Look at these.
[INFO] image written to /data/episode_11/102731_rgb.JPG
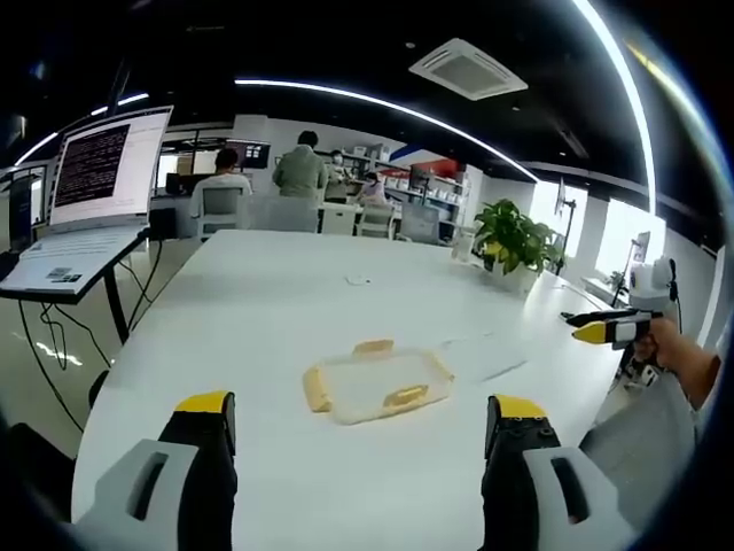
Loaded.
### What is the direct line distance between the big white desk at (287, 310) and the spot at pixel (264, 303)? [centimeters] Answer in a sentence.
It's about 5cm.

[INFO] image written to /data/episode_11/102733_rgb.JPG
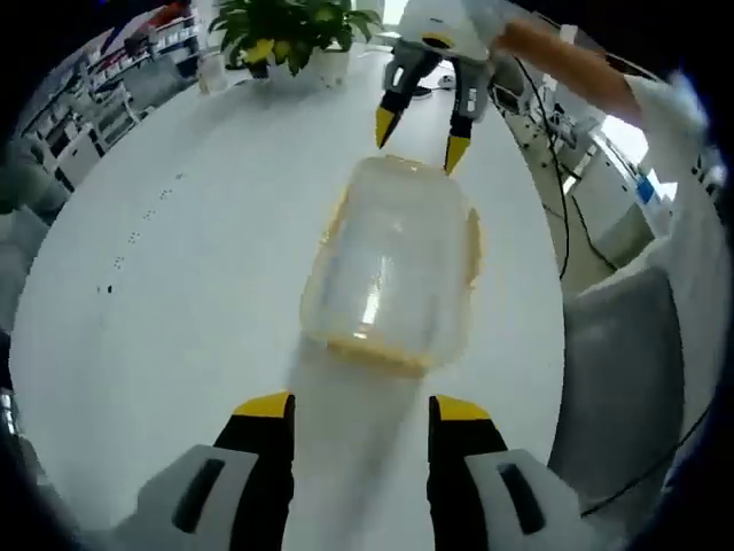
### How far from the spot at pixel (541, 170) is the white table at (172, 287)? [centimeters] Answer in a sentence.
They're about 320cm apart.

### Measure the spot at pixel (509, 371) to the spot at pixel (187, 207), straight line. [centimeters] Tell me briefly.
About 44cm, straight-line.

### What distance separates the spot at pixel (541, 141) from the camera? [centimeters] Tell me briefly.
Somewhere near 211cm.

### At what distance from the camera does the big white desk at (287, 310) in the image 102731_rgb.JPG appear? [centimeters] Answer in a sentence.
The camera is 43cm from the big white desk at (287, 310) in the image 102731_rgb.JPG.

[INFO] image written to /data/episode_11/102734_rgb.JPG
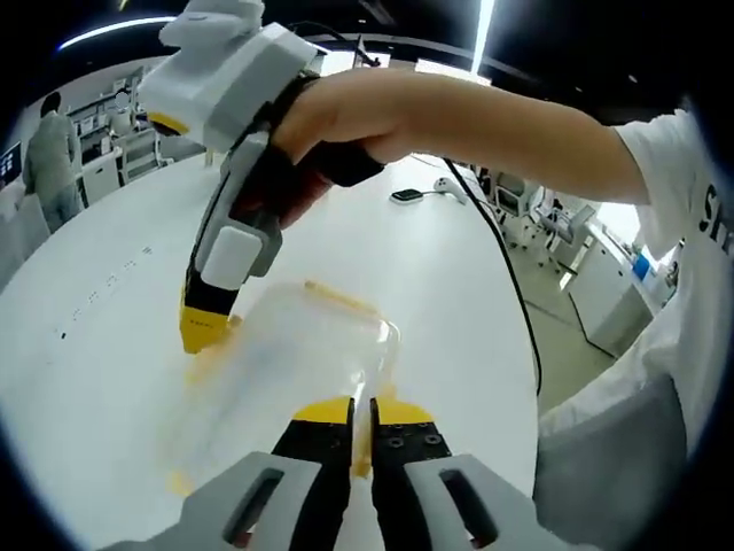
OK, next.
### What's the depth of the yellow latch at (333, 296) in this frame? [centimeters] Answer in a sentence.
I'd estimate 29cm.

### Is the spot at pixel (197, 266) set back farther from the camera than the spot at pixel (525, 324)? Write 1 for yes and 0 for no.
0

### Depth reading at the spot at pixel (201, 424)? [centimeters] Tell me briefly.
Close to 15cm.

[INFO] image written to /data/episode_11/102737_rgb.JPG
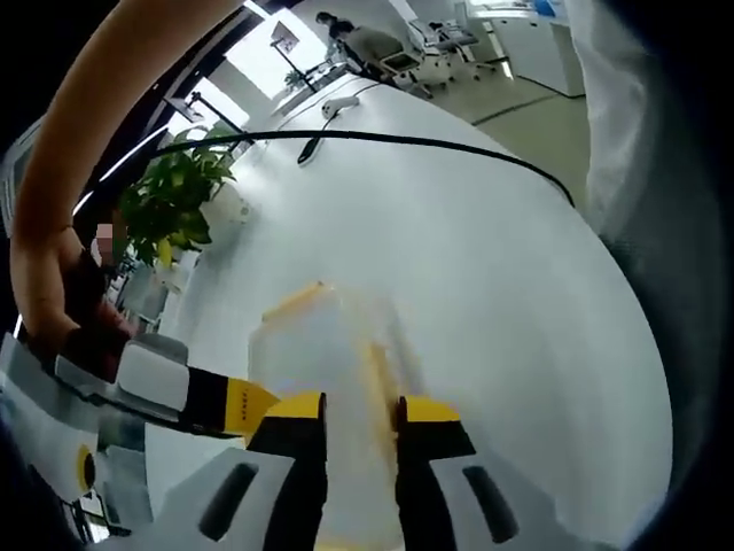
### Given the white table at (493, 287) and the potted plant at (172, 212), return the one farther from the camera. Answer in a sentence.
The more distant is the potted plant.

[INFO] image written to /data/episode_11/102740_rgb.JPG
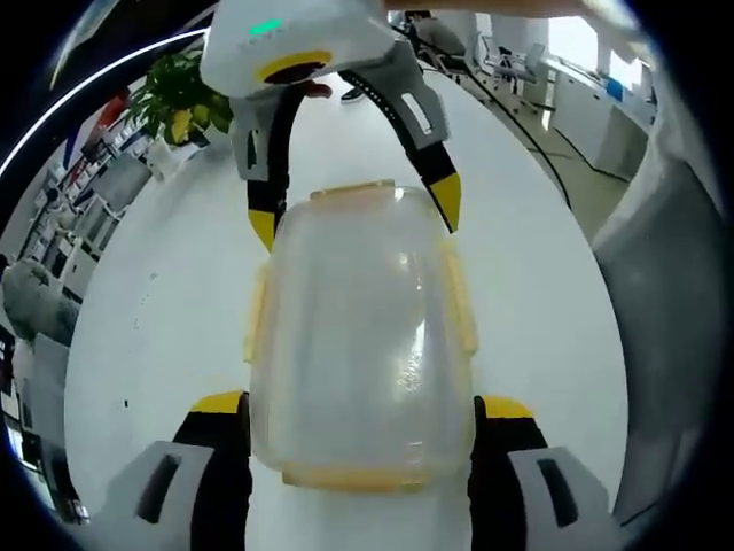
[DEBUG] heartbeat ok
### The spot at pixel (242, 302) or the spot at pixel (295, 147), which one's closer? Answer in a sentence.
It's the spot at pixel (242, 302).

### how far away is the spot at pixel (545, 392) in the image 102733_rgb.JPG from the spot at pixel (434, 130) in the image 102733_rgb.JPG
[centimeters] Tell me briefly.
Approximately 48cm.

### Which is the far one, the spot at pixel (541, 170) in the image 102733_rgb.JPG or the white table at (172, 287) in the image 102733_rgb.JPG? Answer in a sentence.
The spot at pixel (541, 170) in the image 102733_rgb.JPG, it's more distant.

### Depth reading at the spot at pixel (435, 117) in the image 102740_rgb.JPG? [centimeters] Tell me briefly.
Maybe 10cm.

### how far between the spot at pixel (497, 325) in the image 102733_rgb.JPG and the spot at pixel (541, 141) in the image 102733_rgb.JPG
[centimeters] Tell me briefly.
About 346cm apart.

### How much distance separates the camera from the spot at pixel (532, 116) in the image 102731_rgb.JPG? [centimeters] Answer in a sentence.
The depth is 241cm.

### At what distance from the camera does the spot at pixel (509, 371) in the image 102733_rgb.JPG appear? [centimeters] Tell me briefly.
21cm from the camera.

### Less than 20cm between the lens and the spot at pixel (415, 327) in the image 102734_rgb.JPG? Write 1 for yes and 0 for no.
0

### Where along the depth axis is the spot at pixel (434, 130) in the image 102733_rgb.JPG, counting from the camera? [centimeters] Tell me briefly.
Close to 40cm.

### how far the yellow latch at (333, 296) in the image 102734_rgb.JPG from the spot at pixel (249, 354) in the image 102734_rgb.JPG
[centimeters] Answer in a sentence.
My estimate is 12cm.

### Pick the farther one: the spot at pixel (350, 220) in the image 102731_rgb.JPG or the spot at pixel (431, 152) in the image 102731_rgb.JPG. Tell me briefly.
The spot at pixel (431, 152) in the image 102731_rgb.JPG.

